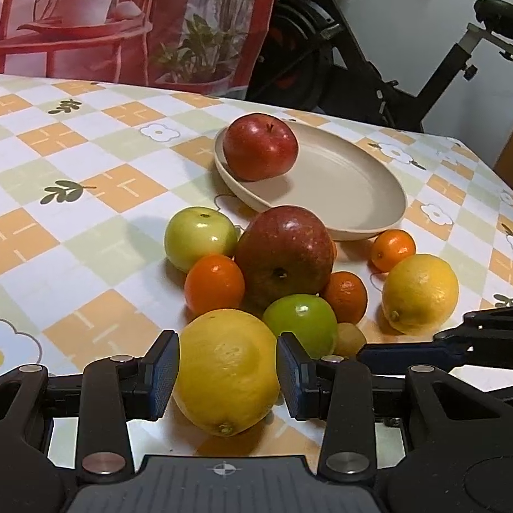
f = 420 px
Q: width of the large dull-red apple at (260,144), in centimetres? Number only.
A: 6.7
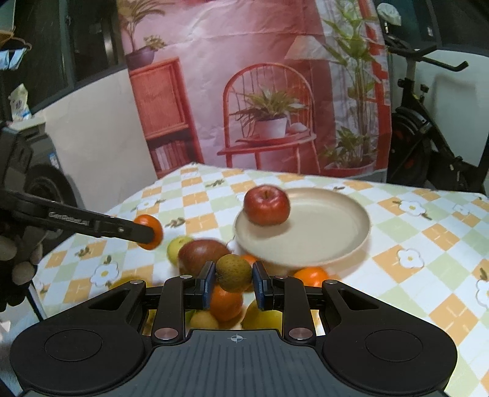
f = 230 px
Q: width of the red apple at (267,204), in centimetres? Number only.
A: 6.9
